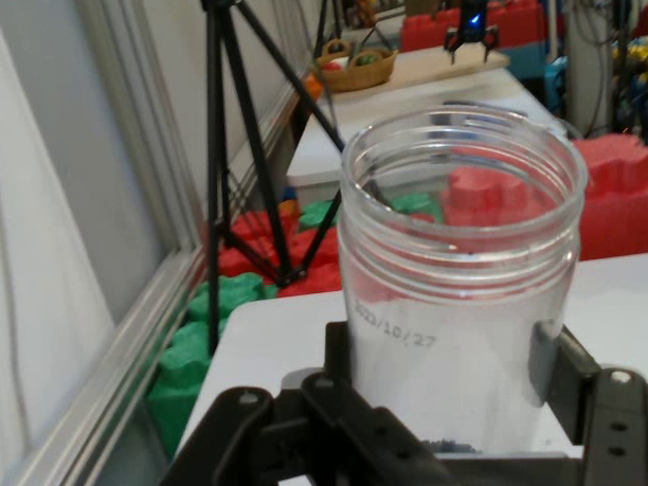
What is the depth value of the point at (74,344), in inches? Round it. It's 34 inches away.
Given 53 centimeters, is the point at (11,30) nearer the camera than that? no
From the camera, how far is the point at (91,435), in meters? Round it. Looks like 0.73 meters.
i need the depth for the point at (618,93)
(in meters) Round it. I'd estimate 2.06 meters.
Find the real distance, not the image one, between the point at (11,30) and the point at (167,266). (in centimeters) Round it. Somewhere around 45 centimeters.
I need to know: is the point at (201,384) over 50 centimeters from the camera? yes
